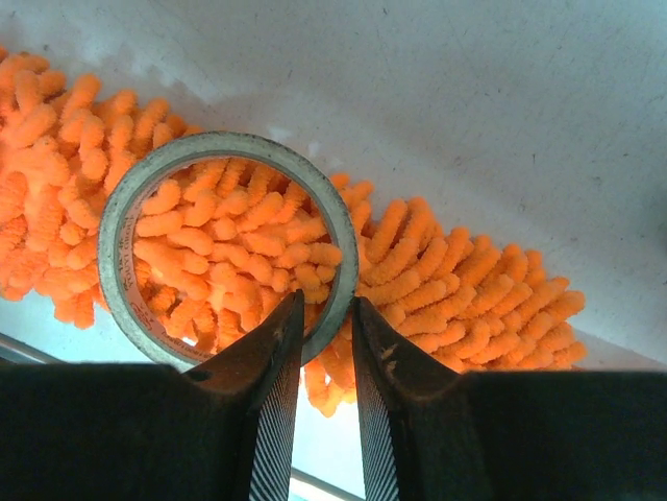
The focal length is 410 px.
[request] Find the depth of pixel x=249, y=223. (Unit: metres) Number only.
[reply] 0.147
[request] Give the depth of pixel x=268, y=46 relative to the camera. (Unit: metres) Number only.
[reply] 0.164
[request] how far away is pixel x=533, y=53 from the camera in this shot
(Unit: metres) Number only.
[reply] 0.161
